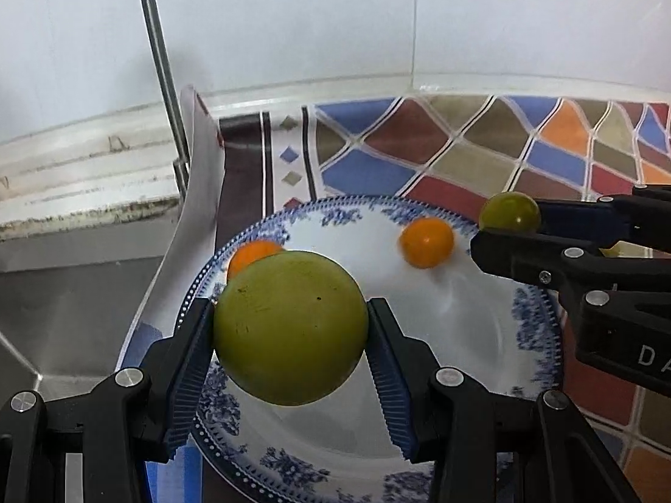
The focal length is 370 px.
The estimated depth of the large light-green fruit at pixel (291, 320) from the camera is 3.6 in.
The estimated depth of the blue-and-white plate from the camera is 5.4 in.
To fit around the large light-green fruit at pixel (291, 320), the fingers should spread 1.7 in.
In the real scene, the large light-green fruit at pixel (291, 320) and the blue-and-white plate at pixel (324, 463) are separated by 3.9 in, point to point.
